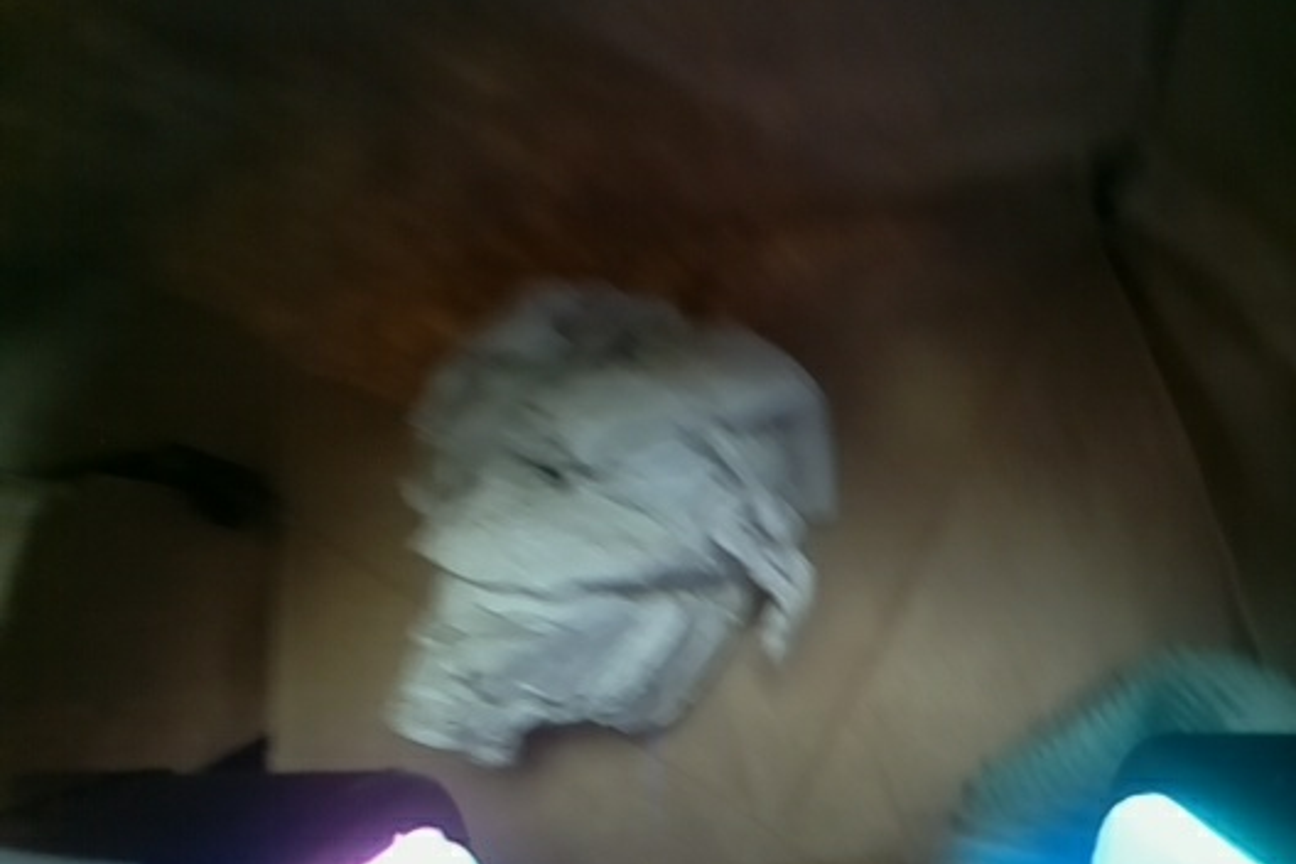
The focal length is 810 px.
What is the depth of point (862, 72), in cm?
9.6
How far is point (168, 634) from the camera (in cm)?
12.4
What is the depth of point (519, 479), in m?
0.101
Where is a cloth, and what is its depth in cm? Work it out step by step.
Position in the image: (619, 492)
Edge pixels: (606, 723), (634, 297)
Apparent span = √((634 - 606)² + (723 - 297)²) = 427 px
True span ≈ 5.6 cm
Depth = focal length × true span / apparent span = 810 × 5.6 / 427 = 10.6 cm
